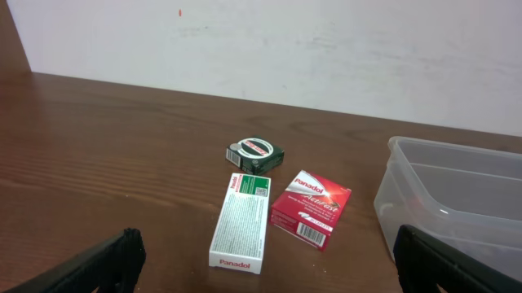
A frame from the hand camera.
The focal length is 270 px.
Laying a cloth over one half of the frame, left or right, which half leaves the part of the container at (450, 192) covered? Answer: right
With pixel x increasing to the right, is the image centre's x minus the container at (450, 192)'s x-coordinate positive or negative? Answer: negative
